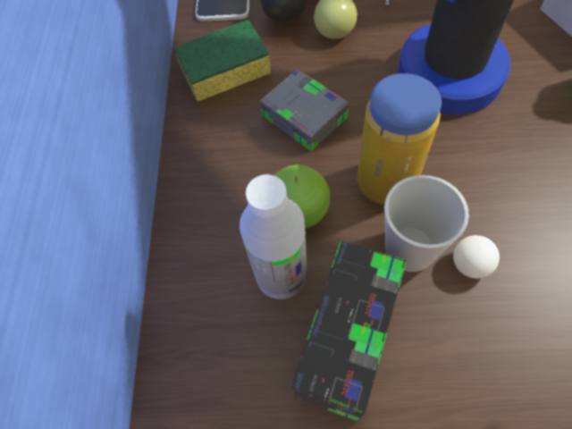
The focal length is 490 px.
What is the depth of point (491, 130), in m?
0.590
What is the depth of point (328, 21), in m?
0.633
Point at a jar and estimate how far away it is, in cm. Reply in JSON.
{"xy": [397, 133], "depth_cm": 43.5}
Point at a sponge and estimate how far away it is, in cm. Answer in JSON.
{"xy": [222, 60], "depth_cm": 61.6}
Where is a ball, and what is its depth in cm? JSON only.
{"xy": [335, 18], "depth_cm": 62.9}
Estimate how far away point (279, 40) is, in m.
0.679
